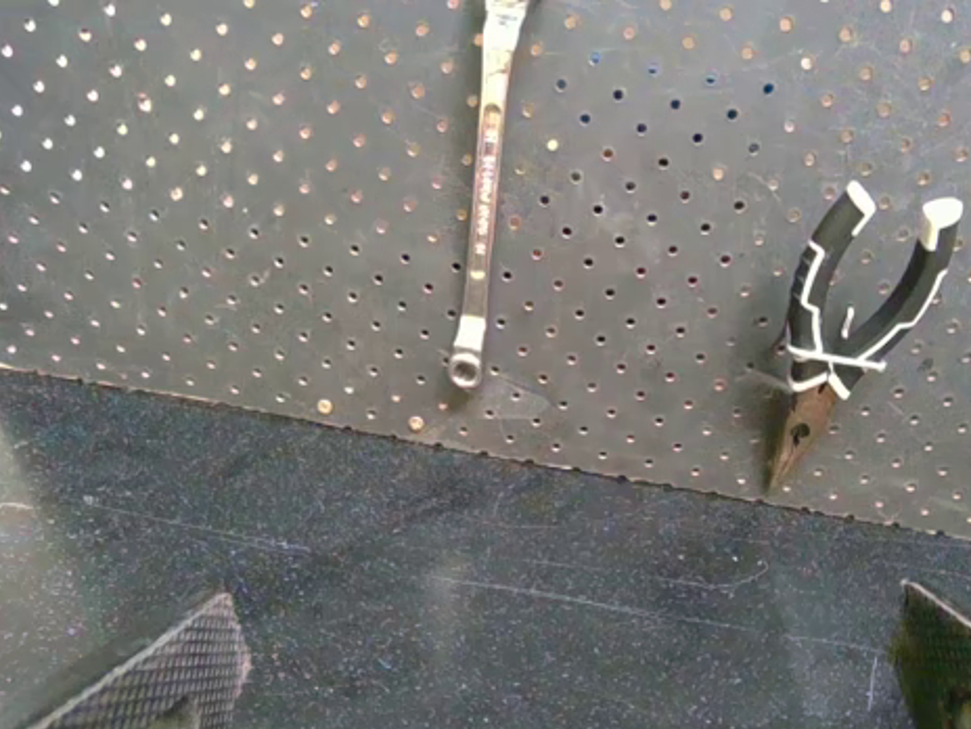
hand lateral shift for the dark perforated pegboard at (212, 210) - 18.7 centimetres to the left
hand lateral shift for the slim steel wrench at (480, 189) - 5.0 centimetres to the left
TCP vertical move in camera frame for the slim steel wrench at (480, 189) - up
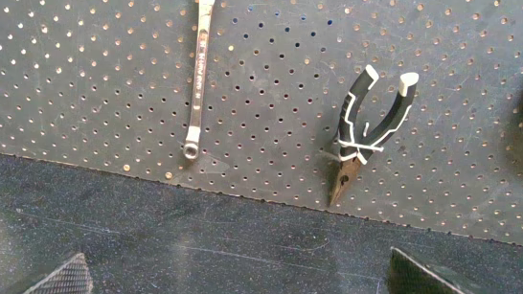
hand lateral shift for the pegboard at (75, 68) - 18.5 centimetres to the left
